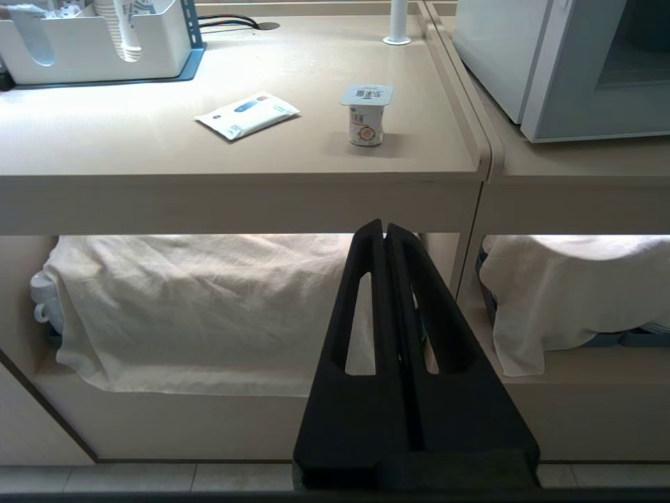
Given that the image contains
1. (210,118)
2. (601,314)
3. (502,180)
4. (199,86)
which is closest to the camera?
(502,180)

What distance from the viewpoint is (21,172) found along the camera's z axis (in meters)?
0.568

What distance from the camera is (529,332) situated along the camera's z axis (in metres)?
0.872

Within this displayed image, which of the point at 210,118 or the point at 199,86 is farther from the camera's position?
the point at 199,86

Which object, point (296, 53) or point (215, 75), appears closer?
point (215, 75)

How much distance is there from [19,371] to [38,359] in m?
0.044

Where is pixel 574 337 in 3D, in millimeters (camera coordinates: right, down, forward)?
(477, 172, 886)

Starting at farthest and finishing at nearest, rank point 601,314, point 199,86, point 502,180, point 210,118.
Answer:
1. point 601,314
2. point 199,86
3. point 210,118
4. point 502,180

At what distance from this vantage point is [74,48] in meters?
0.737

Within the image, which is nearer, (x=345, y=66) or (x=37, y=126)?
(x=37, y=126)

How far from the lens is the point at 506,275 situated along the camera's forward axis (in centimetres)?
90.4

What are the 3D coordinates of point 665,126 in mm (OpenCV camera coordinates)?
(430, -162, 575)

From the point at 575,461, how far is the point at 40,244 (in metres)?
1.338

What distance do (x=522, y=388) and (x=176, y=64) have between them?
88.1 cm

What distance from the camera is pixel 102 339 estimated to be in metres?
0.911

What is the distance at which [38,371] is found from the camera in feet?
3.021

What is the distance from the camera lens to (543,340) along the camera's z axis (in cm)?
88.8

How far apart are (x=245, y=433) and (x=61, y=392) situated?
1.285ft

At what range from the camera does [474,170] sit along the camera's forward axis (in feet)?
1.789

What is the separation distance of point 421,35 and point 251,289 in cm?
61.4

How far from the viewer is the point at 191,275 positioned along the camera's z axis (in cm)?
87.7

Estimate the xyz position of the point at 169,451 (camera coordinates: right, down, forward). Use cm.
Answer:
(-40.5, 49.1, 110.7)

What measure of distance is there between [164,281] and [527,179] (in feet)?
2.204
